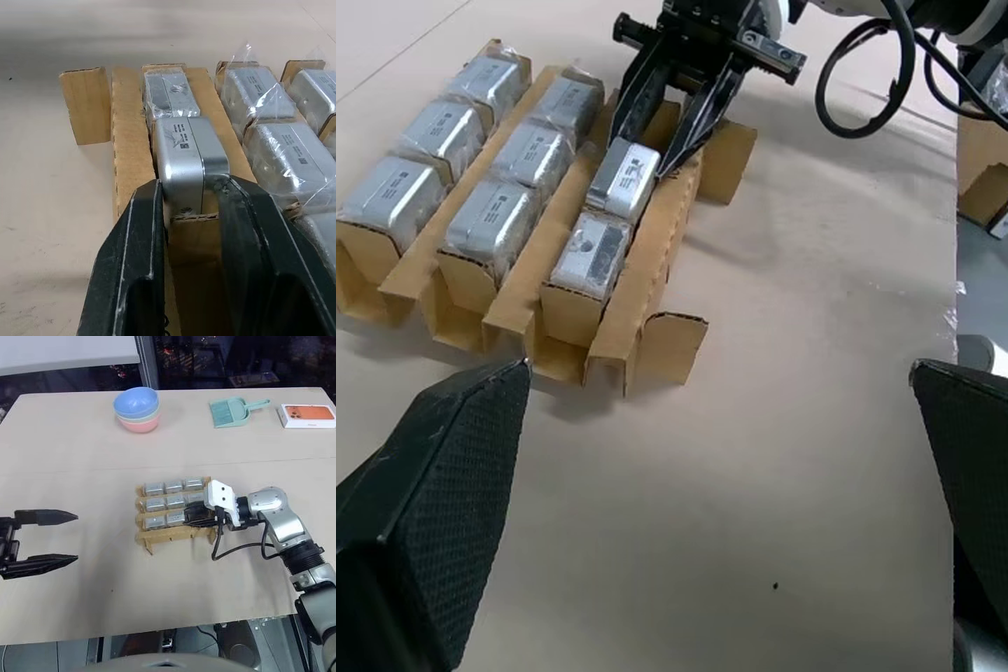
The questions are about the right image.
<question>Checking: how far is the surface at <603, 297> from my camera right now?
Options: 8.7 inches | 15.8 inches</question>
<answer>8.7 inches</answer>
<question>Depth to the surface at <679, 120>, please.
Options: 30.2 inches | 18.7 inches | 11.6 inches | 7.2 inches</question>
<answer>11.6 inches</answer>
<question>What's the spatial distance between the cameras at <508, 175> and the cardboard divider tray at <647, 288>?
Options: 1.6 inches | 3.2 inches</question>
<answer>3.2 inches</answer>
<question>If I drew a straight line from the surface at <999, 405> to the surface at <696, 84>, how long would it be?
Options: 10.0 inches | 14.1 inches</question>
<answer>10.0 inches</answer>
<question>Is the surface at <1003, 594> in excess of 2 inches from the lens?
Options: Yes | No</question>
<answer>Yes</answer>
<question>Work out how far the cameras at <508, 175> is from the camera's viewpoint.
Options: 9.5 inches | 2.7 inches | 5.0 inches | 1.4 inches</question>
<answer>9.5 inches</answer>
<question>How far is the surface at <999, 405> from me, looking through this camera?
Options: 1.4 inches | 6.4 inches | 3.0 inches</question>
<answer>3.0 inches</answer>
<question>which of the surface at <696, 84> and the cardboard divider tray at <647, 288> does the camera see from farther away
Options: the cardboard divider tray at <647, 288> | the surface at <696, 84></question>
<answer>the surface at <696, 84></answer>
